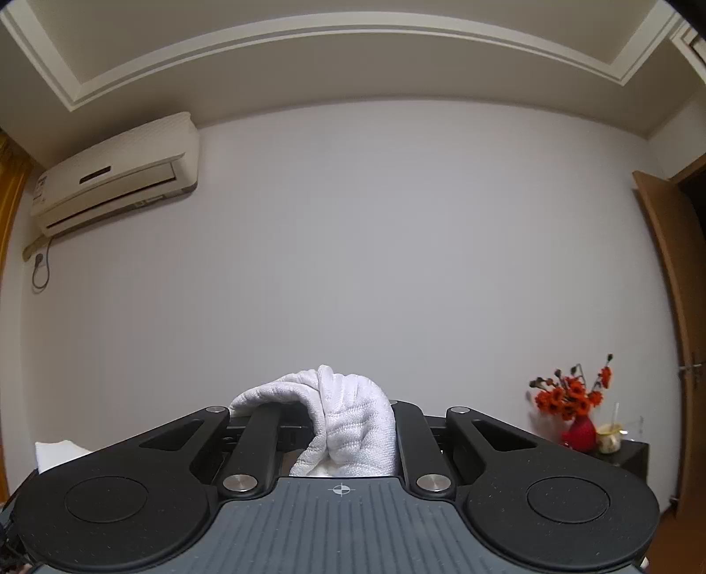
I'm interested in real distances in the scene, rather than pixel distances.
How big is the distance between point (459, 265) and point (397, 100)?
0.75 metres

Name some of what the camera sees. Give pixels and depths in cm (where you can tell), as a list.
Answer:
- white ribbed knit garment (349, 424)
- wall air conditioner (116, 172): 87.1 cm

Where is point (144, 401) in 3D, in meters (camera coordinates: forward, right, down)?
(0.908, -0.650, 0.308)

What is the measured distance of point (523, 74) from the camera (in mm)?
1027

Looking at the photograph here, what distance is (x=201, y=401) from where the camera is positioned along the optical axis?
92.8cm

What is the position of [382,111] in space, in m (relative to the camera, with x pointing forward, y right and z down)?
(1.147, 0.157, -0.780)

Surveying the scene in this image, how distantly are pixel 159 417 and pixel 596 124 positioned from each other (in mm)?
2514

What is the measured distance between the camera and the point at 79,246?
975 millimetres

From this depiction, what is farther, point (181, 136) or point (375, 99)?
point (375, 99)

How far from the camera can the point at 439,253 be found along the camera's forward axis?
1057 mm

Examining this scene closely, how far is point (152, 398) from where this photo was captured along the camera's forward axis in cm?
91.3

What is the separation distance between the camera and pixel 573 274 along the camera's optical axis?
1081 millimetres

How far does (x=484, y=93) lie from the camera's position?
1.16 metres

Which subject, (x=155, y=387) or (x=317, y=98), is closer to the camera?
(x=155, y=387)

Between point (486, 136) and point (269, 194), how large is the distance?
0.92m

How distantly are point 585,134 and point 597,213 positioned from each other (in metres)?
0.51

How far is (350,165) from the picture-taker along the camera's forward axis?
1.09 metres
